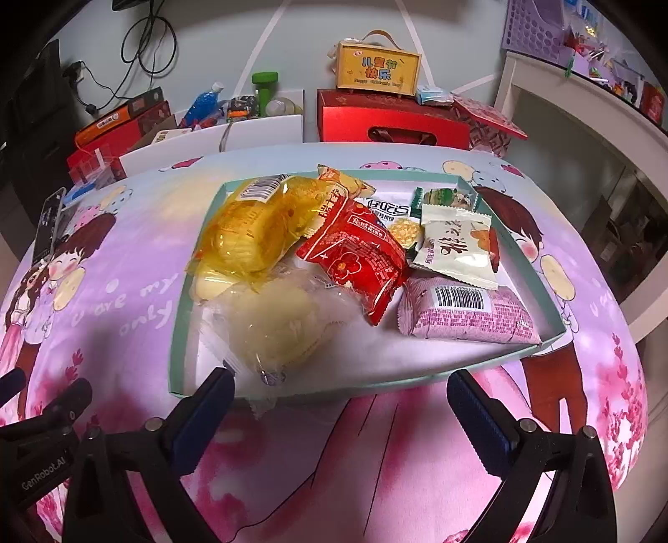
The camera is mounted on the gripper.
In camera coordinates, the yellow cellophane pack at 254,225 has a depth of 14cm.
Checking the shallow teal-rimmed box at 417,380 against the blue bottle at 205,102, the farther from the camera turns out to be the blue bottle.
For the cream packet at 454,247 versus the spot at 396,471, the deeper object is the cream packet at 454,247.
The range from the camera to the barcode at 463,298 is 15cm.
The red packet at 355,255 lies at roughly 17cm from the camera.
Between the spot at 383,336 and the spot at 459,336, the one more in the foreground is the spot at 459,336.
Of the spot at 206,389 and the spot at 127,357, the camera is closer to the spot at 206,389.
The spot at 242,408 lies at roughly 15cm from the camera.
